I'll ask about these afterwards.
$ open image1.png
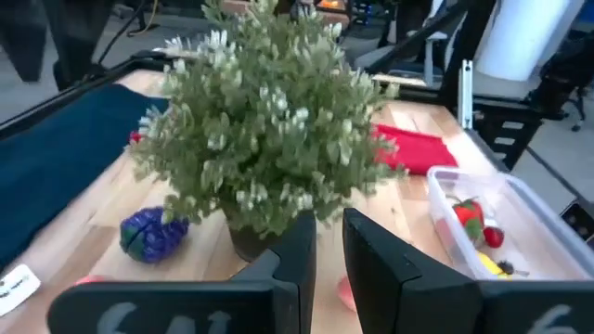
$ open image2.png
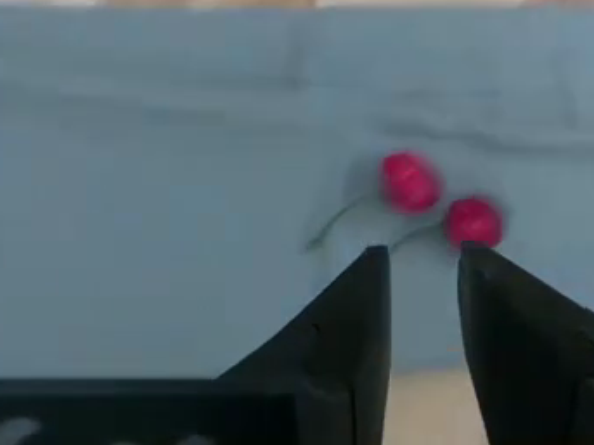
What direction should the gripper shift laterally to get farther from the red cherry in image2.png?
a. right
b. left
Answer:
b
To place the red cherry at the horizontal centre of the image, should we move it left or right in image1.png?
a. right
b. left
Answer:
b
